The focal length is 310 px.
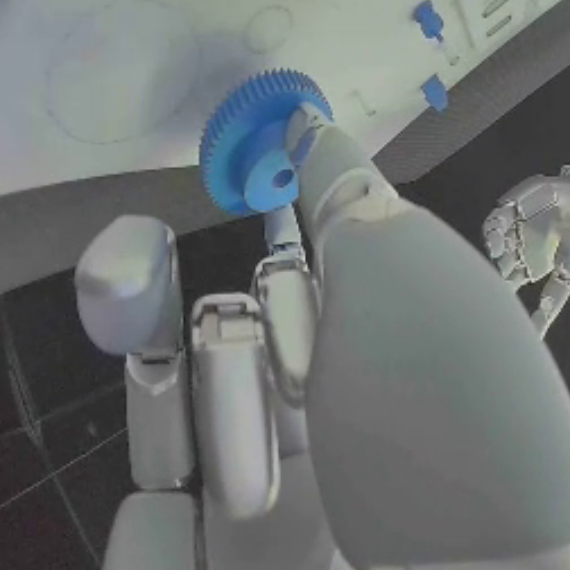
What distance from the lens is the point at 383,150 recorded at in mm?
361

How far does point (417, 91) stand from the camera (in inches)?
9.89

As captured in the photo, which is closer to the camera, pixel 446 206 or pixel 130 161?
pixel 130 161

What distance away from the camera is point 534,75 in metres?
0.362

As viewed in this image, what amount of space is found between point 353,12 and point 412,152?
1.199 ft

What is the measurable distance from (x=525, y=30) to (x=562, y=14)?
61 mm

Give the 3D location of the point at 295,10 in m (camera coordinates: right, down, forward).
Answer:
(0.000, -0.099, 0.117)

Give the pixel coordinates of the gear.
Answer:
(258, 141)

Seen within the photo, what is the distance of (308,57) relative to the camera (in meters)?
0.151

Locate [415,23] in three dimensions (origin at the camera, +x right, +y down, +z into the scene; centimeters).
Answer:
(7.7, -13.7, 15.5)

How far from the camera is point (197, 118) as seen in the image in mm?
155

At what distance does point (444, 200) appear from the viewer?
86.1 cm

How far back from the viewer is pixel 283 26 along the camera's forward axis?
0.123 m

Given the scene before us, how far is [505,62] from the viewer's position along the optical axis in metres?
0.266

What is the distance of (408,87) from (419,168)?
403mm

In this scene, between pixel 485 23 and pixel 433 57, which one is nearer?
pixel 485 23

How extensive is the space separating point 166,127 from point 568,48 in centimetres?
59.4

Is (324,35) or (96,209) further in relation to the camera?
(96,209)
